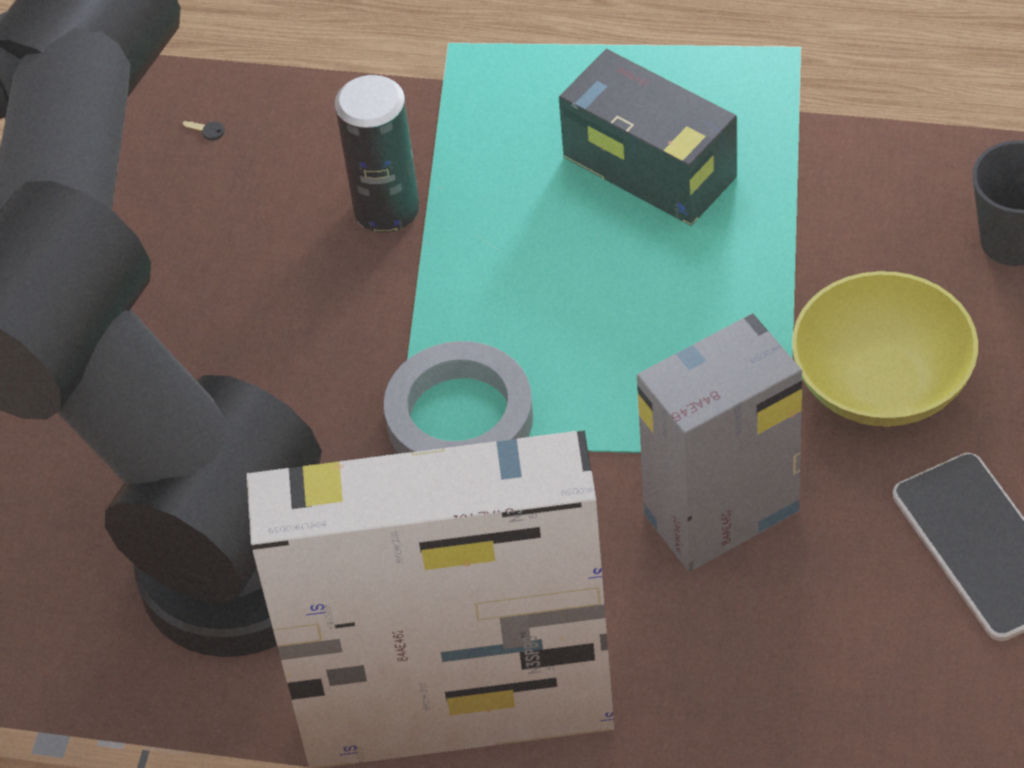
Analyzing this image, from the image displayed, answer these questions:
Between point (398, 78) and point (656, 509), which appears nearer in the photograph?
point (656, 509)

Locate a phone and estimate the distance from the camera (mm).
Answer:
(971, 538), 2017 mm

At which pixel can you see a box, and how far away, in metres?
(720, 441), 1.921 metres

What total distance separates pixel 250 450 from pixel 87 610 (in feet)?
0.70

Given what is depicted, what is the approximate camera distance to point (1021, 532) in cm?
201.7

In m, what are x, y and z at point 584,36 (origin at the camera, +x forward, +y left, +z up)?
(3.190, -0.082, 0.394)

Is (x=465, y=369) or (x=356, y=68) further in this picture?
(x=356, y=68)

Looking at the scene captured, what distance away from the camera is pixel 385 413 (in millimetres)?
2098

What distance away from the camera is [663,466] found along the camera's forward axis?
196.3 cm

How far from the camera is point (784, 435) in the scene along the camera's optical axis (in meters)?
1.96

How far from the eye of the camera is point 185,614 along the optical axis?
1993 mm

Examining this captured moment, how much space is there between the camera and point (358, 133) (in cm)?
213.9

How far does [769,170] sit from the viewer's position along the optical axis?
224.6 cm

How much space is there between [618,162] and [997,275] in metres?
0.31

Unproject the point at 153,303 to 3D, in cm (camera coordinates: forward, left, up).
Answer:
(221.0, 28.2, 6.3)

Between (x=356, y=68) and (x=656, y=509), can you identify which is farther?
(x=356, y=68)

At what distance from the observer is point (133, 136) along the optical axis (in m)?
2.32

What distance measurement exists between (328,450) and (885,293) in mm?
437

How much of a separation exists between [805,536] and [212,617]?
43.1 centimetres
